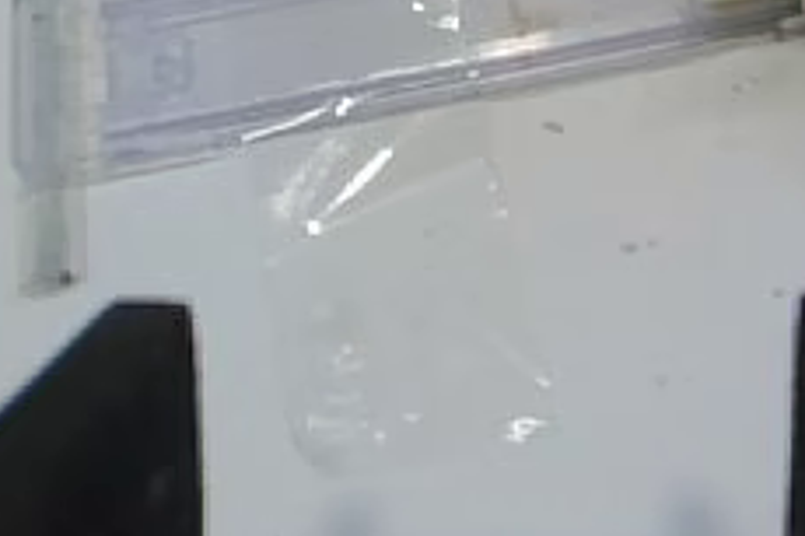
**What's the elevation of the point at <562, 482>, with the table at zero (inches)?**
0.0 in

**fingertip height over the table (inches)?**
6.2 in

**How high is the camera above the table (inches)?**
10.8 in

